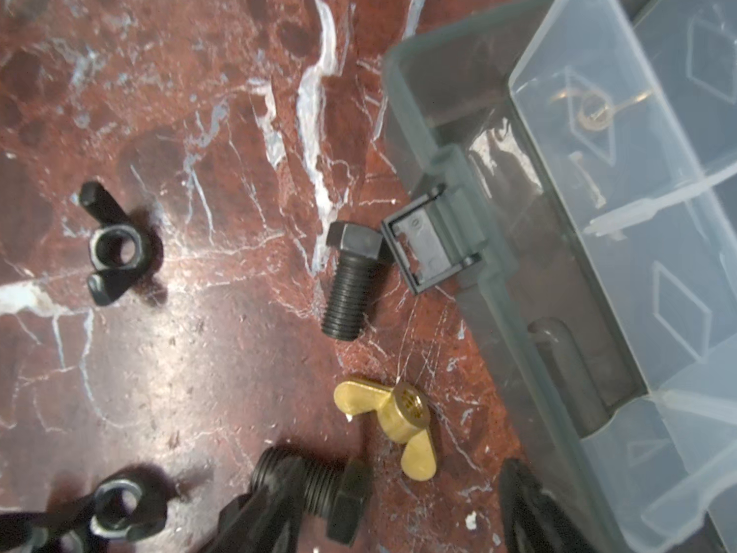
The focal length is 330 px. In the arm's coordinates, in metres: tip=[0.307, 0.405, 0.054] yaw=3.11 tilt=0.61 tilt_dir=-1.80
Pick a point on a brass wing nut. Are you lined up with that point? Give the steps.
Brass wing nut: pixel (401, 405)
Spot straight below the gripper: (380, 430)
Offset right in the image ≈ 0.006 m
Offset up in the image ≈ 0.012 m
Image right, in the arm's axes = (cos(yaw), sin(yaw)) = (cos(3.11), sin(3.11)) = (-1.000, 0.032)
Image up, in the arm's axes = (-sin(yaw), cos(yaw)) = (-0.032, -1.000)
Move = offset right · image right + offset up · image up = 0.006 · (-1.000, 0.032) + 0.012 · (-0.032, -1.000) = (-0.006, -0.012) m
New position = tip + move = (0.307, 0.405) + (-0.006, -0.012) = (0.301, 0.393) m
Length of the move = √((-0.006)² + (-0.012)²) = 0.013 m
Lined up (within 0.02 m)? 0.013 < 0.02, so yes
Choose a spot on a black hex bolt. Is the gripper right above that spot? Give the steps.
Black hex bolt: pixel (359, 243)
Spot straight below the gripper: (380, 430)
Offset right in the image ≈ -0.011 m
Offset up in the image ≈ 0.066 m
Image right, in the arm's axes = (cos(yaw), sin(yaw)) = (cos(3.11), sin(3.11)) = (-1.000, 0.032)
Image up, in the arm's axes = (-sin(yaw), cos(yaw)) = (-0.032, -1.000)
Move = offset right · image right + offset up · image up = -0.011 · (-1.000, 0.032) + 0.066 · (-0.032, -1.000) = (0.009, -0.066) m
New position = tip + move = (0.307, 0.405) + (0.009, -0.066) = (0.316, 0.339) m
Length of the move = √(0.009² + (-0.066)²) = 0.067 m
Lined up (within 0.02 m)? 0.067 ≥ 0.02, so no
